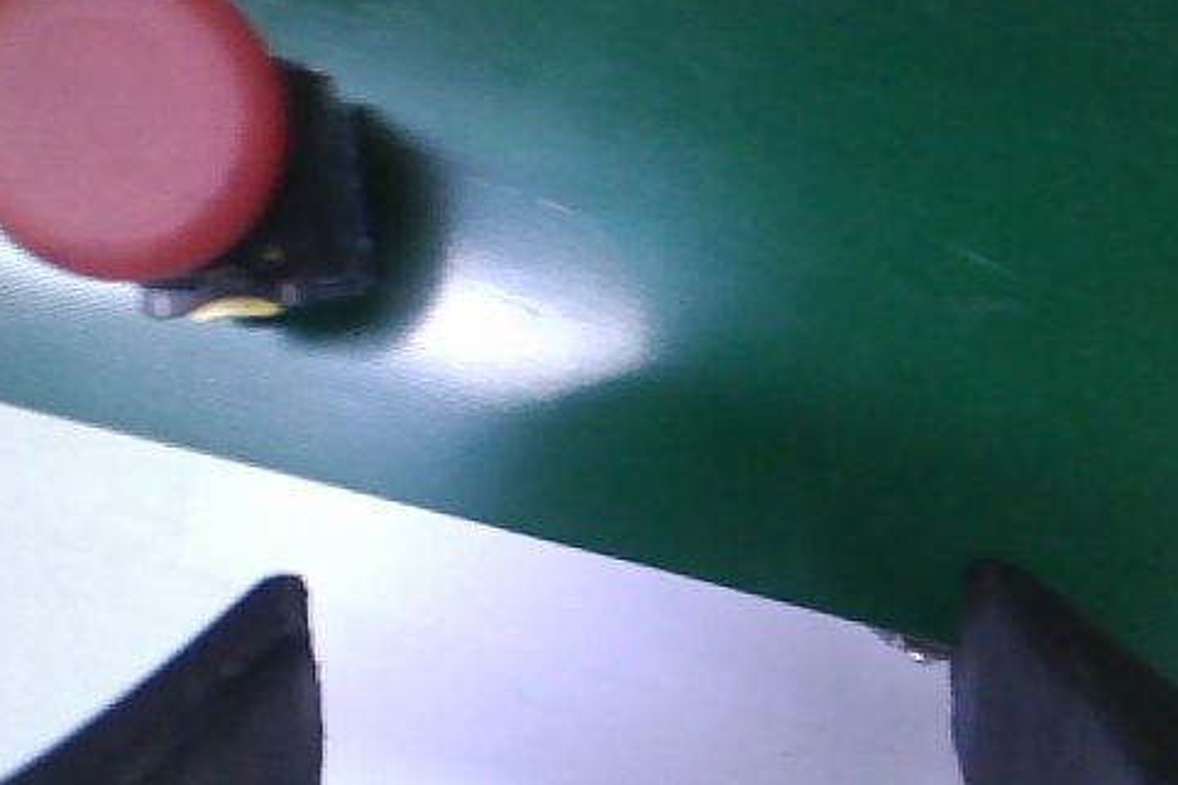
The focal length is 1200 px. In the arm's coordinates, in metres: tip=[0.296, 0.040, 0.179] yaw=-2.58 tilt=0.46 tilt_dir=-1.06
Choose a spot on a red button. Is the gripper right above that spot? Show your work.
Red button: at (116, 121)
Where the gripper would land: (647, 570)
Offset right in the picture ~ -0.058 m
Offset up in the picture ~ 0.058 m
Picture right, in the arm's axes = (cos(yaw), sin(yaw)) = (cos(-2.58), sin(-2.58)) = (-0.846, -0.533)
Picture up, in the arm's axes = (-sin(yaw), cos(yaw)) = (0.533, -0.846)
Move = offset right * picture right + offset up * picture up = -0.058 * (-0.846, -0.533) + 0.058 * (0.533, -0.846) = (0.080, -0.018) m
New position = tip + move = (0.296, 0.040) + (0.080, -0.018) = (0.376, 0.022) m
Distance to move = sqrt(0.080**2 + (-0.018)**2) = 0.082 m
Lined up (within 0.02 m)? 0.082 >= 0.02, so no
